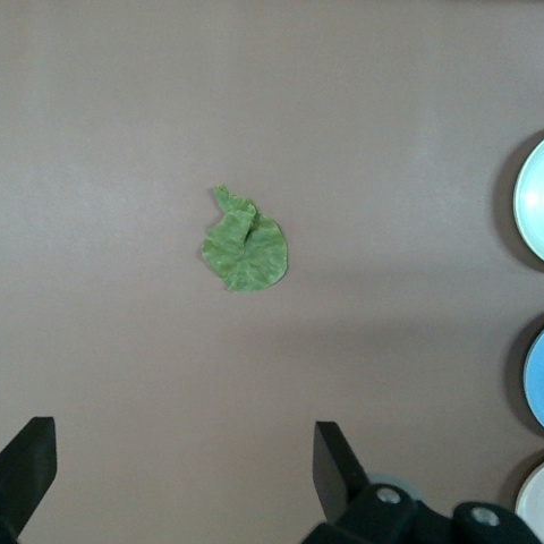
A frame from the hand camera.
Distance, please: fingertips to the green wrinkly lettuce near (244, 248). approx. 44.1 cm
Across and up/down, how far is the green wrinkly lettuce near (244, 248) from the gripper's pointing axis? right 5.1 cm; up 6.2 cm
